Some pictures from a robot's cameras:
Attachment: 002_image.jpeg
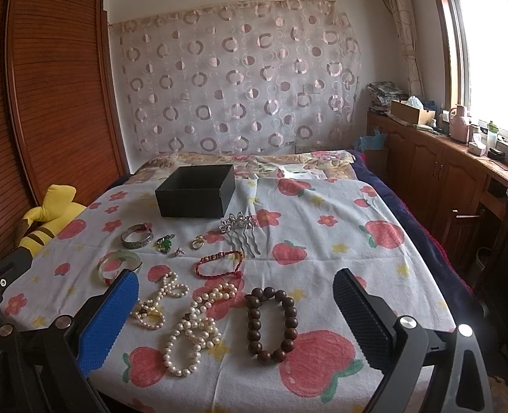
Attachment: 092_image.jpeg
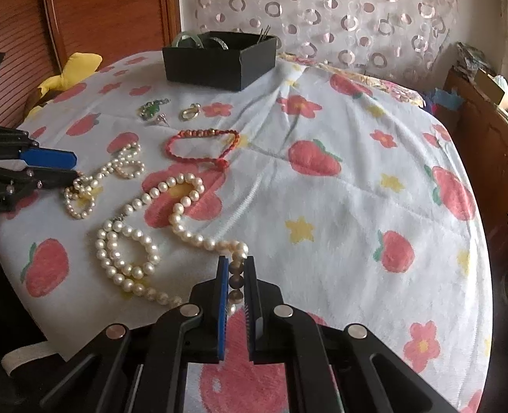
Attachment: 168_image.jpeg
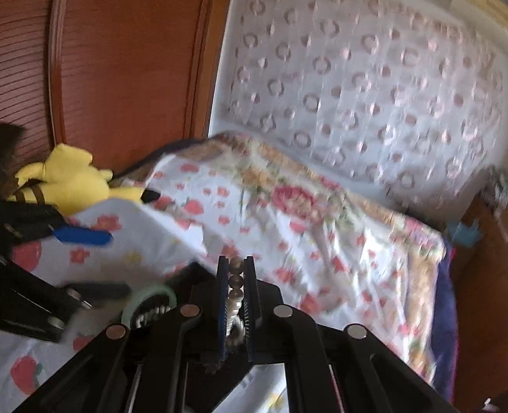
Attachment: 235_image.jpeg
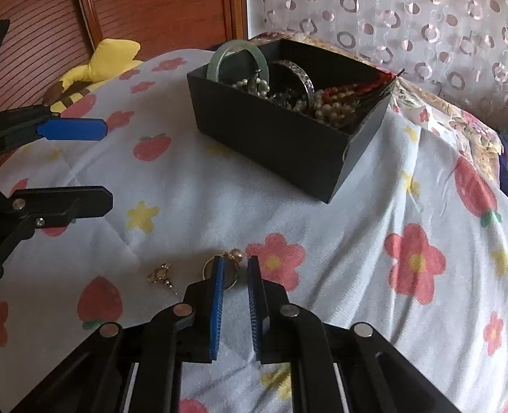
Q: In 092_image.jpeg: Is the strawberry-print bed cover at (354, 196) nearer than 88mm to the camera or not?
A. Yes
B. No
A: B. No
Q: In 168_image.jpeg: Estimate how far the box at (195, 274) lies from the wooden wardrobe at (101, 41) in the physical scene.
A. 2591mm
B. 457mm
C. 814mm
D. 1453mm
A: C. 814mm
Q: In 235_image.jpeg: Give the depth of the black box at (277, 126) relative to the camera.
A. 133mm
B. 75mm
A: A. 133mm
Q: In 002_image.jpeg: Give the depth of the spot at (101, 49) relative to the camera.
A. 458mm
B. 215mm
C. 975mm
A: C. 975mm
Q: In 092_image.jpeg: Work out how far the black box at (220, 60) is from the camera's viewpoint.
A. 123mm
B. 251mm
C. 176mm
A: B. 251mm
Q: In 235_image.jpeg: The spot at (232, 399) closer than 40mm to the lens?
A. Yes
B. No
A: B. No
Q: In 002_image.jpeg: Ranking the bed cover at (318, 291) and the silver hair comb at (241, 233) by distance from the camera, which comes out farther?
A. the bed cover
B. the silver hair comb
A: B. the silver hair comb
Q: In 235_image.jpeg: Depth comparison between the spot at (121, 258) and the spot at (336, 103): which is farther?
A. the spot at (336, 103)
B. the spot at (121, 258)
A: A. the spot at (336, 103)
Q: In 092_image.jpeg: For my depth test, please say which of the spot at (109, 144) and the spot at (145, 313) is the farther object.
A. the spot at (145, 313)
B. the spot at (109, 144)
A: B. the spot at (109, 144)
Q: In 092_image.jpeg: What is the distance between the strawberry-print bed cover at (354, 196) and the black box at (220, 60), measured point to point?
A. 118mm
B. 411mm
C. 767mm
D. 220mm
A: D. 220mm
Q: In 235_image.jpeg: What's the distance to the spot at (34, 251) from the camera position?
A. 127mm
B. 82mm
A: A. 127mm
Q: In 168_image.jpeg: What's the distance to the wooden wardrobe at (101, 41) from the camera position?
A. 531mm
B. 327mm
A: A. 531mm
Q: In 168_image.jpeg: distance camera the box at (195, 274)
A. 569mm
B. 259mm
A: B. 259mm
